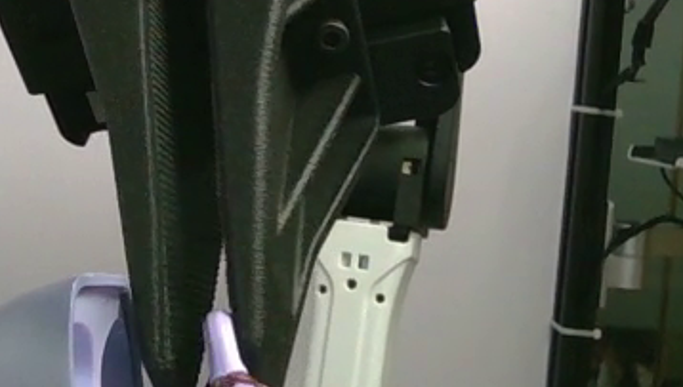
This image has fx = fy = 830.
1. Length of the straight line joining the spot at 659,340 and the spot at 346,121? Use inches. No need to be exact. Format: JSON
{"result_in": 113}
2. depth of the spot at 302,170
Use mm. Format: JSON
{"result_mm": 135}
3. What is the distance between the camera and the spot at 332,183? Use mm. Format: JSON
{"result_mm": 147}
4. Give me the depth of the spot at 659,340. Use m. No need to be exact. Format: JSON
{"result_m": 2.81}
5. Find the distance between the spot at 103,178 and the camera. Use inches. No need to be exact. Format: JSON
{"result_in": 30}
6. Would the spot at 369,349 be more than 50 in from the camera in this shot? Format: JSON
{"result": false}
